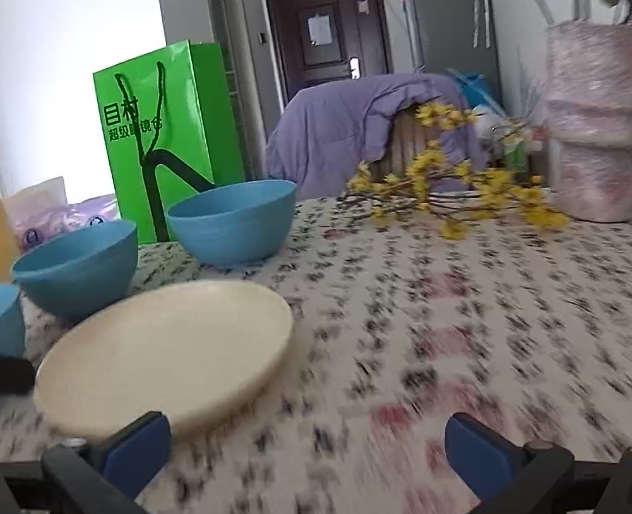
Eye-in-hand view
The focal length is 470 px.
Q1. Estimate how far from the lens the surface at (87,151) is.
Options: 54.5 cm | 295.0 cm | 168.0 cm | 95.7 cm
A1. 295.0 cm

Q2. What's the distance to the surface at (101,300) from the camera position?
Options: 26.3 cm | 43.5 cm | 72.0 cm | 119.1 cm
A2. 43.5 cm

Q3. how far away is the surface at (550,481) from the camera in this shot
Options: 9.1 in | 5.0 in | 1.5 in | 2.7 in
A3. 2.7 in

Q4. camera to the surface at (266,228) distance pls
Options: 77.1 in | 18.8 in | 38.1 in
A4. 18.8 in

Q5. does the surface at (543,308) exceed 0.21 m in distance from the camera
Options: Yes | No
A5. Yes

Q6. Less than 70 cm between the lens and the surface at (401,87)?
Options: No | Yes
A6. No

